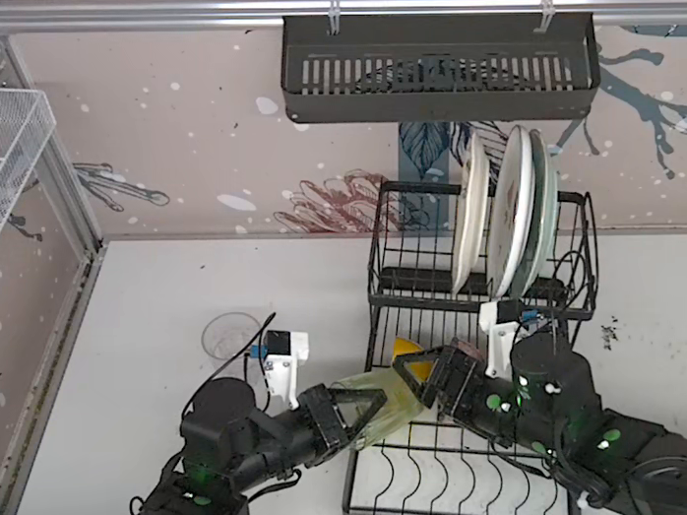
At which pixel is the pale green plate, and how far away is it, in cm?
(545, 183), 75.5 cm
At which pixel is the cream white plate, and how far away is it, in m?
(471, 215), 0.764 m
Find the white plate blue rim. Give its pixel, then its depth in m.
(511, 242), 0.757 m
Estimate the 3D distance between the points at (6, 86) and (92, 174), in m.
0.210
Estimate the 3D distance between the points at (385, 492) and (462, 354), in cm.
27.3
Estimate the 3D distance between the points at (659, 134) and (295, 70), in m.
0.585
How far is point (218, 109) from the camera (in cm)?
109.2
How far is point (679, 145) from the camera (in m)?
1.150
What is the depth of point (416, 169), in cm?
119.3
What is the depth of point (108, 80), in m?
1.051
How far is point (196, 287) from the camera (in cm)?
117.8
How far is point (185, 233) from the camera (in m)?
1.270
